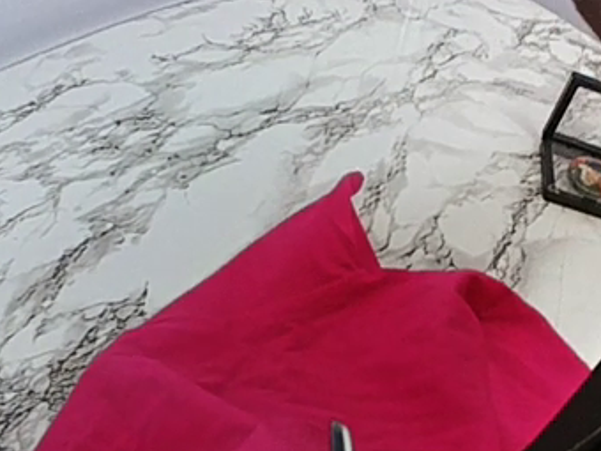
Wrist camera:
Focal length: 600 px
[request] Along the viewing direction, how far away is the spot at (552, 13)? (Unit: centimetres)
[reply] 66.5 centimetres, roughly.
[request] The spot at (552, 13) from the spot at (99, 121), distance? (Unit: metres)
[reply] My estimate is 0.546 metres.
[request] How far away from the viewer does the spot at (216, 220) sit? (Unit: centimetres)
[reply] Close to 37.7 centimetres.
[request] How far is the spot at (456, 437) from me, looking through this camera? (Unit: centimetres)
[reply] Somewhere near 26.4 centimetres.
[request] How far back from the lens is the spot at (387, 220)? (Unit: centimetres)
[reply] 39.3 centimetres, roughly.
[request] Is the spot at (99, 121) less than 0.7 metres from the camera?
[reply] yep
